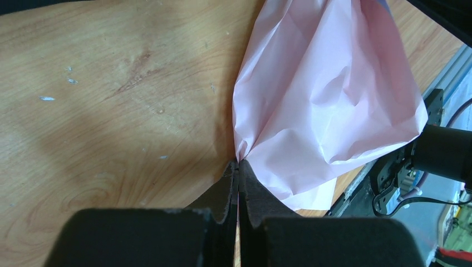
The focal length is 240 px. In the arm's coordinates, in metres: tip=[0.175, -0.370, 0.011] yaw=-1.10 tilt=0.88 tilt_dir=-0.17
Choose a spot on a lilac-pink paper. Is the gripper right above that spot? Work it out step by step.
Lilac-pink paper: at (328, 105)
Where the gripper would land: (233, 161)
Offset right in the image ≈ 0.039 m
Offset up in the image ≈ 0.037 m
Image right, in the arm's axes = (cos(yaw), sin(yaw)) = (cos(-1.10), sin(-1.10)) = (0.454, -0.891)
Image up, in the arm's axes = (-sin(yaw), cos(yaw)) = (0.891, 0.454)
Move = offset right × image right + offset up × image up = 0.039 × (0.454, -0.891) + 0.037 × (0.891, 0.454) = (0.051, -0.018) m
Target = tip + move = (0.175, -0.370) + (0.051, -0.018) = (0.226, -0.388) m
Length of the move = √(0.051² + (-0.018)²) = 0.054 m
Lined up (within 0.02 m)? 0.054 ≥ 0.02, so no
